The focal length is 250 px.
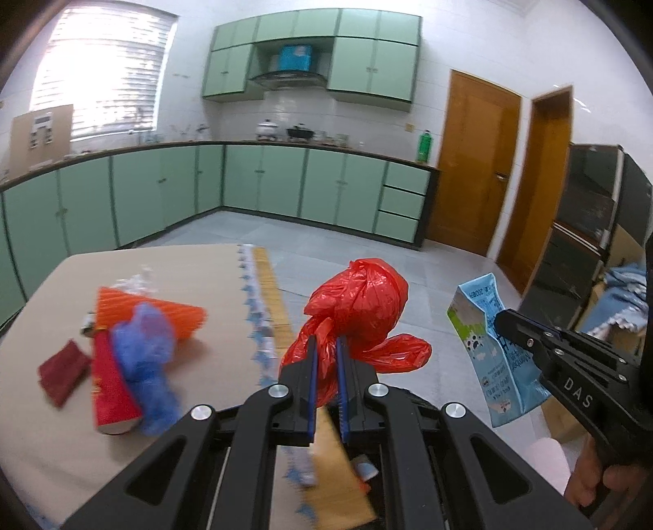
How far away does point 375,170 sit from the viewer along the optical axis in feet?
6.40

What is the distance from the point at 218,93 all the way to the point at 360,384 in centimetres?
307.4

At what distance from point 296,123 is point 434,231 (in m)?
1.93

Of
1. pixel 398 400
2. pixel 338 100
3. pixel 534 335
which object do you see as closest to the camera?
pixel 398 400

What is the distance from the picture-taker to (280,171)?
217.5cm

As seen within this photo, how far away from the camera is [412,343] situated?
0.13m

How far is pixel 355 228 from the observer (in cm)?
222.9

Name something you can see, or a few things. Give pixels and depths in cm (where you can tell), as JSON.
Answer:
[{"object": "red packet", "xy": [108, 391]}, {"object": "crumpled blue plastic bag", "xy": [147, 359], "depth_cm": 16.6}, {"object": "orange ribbed wrapper", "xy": [163, 310]}, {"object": "knotted red plastic bag", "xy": [359, 310], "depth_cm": 12.1}, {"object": "table", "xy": [196, 265], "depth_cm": 43.7}]

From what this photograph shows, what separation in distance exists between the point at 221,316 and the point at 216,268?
14.4cm

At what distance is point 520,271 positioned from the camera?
6.525 ft

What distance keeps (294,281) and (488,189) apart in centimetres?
226.0

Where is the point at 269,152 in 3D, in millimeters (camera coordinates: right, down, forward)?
(-548, -1181, 2113)

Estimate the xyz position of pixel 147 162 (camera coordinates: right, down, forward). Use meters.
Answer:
(-1.348, -0.862, 1.356)

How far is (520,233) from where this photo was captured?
2.07 meters

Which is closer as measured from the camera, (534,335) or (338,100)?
(534,335)

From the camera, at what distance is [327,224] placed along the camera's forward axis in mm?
2285

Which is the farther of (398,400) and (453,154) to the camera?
(453,154)

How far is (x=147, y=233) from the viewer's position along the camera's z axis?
1.60 m
